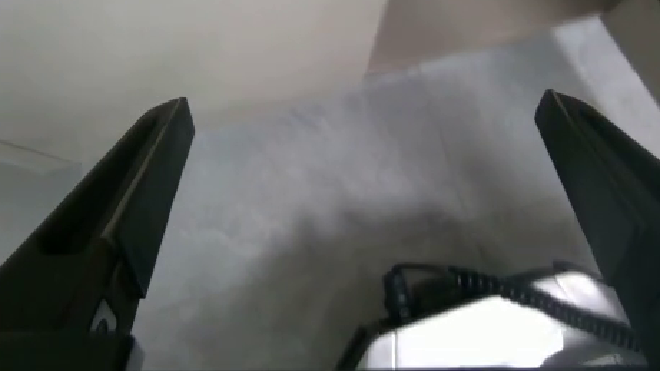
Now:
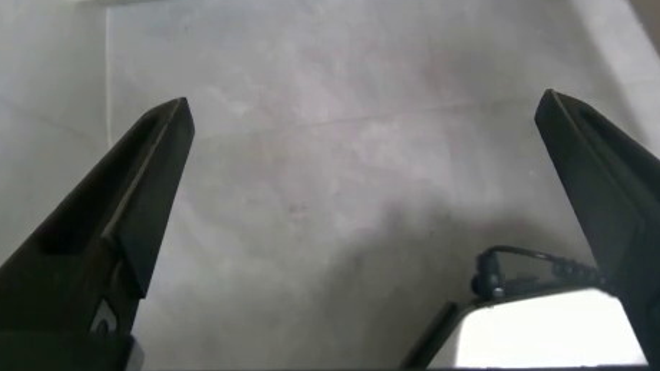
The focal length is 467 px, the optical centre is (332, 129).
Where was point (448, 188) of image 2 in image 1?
hidden
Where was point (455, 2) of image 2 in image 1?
[466, 99]
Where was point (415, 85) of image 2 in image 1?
[437, 201]
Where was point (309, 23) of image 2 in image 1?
[312, 144]
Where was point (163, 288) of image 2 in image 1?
out of view
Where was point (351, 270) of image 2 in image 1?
out of view
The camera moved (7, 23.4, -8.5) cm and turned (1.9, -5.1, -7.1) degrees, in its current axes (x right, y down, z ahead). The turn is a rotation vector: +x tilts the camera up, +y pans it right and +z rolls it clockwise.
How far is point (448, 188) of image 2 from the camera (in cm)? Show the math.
Same point in image 1: hidden, so can't triangulate
Estimated depth ≈ 74.5 cm
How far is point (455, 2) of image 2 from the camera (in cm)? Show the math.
Same point in image 1: (466, 99)
Lens distortion: small
Corrected for the turn = (466, 99) rotated by (-1.9, 5.1, 7.1) degrees = (514, 134)
Parallax in y = 134 - 2 = 132 px
Pixels from centre = 134 - 129 = 5 px
Depth = (focal length · move down - pixels from centre · move ahead) / parallax = (467 · 23.4 - 5 · (-8.5)) / 132 = (10927.8 - (-42.5)) / 132 = 10970.3 / 132 = 83.1 cm
